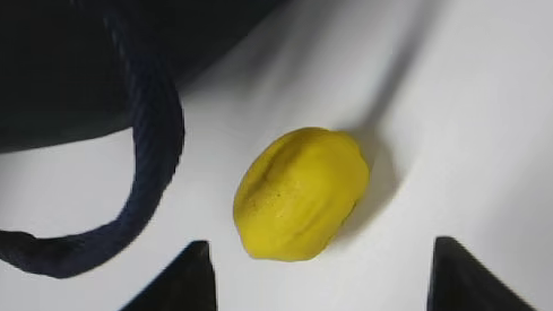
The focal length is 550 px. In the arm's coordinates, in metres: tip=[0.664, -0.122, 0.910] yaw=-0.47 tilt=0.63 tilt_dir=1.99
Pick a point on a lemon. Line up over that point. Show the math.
Lemon: pixel (295, 197)
Going straight down, the gripper lands at: (461, 207)
Error right in the picture ≈ -0.057 m
Error up in the picture ≈ 0.006 m
Picture right, in the arm's axes = (cos(yaw), sin(yaw)) = (cos(-0.47), sin(-0.47)) = (0.892, -0.453)
Picture up, in the arm's axes = (-sin(yaw), cos(yaw)) = (0.453, 0.892)
Move = error right * picture right + error up * picture up = -0.057 * (0.892, -0.453) + 0.006 * (0.453, 0.892) = (-0.048, 0.031) m
New position = tip + move = (0.664, -0.122) + (-0.048, 0.031) = (0.616, -0.091) m
Distance to move = sqrt((-0.048)^2 + 0.031^2) = 0.057 m
Lined up before the move (within 0.02 m)? 0.057 >= 0.02, so no
